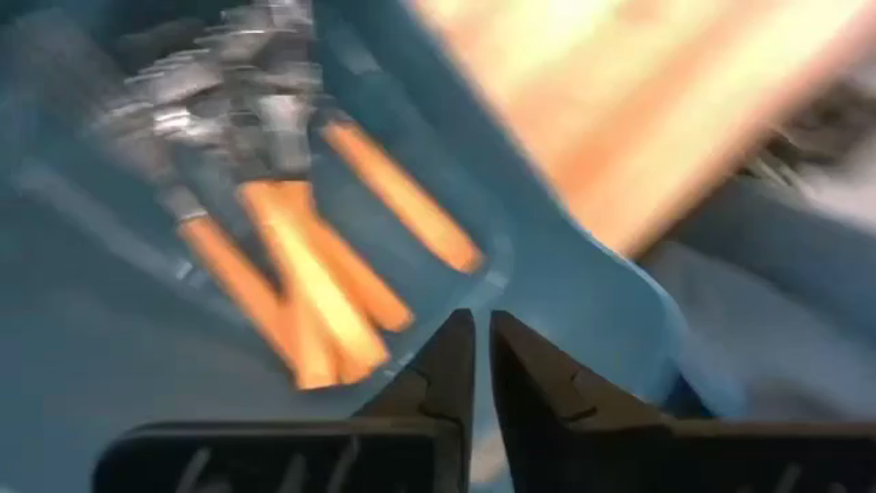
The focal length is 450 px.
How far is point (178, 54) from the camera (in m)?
0.19
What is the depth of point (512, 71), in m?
0.23
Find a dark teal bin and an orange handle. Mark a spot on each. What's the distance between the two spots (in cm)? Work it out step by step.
Dark teal bin: at (132, 349), depth ≈ 23.9 cm
Orange handle: at (424, 218), depth ≈ 25.1 cm
Offset in the image plane ≈ 17.5 cm
Depth offset = 25.1 - 23.9 = 1.2 cm
Total distance = sqrt(offset in the image plane^2 + depth offset^2) = sqrt(17.5^2 + 1.2^2) = 17.5 cm
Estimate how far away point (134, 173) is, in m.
0.20
